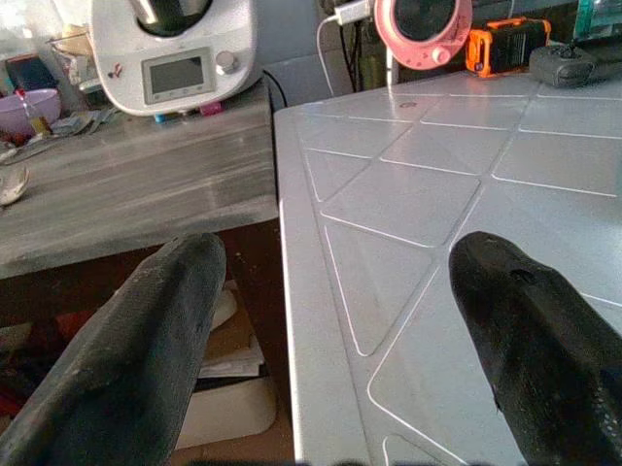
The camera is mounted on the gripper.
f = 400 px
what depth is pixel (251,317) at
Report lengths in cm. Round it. ~46cm
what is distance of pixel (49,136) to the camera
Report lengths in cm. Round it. ~75cm
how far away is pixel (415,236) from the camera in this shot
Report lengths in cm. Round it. ~26cm
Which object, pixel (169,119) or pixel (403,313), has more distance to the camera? pixel (169,119)
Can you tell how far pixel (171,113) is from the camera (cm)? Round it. ~70cm
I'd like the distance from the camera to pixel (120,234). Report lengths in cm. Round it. ~36cm
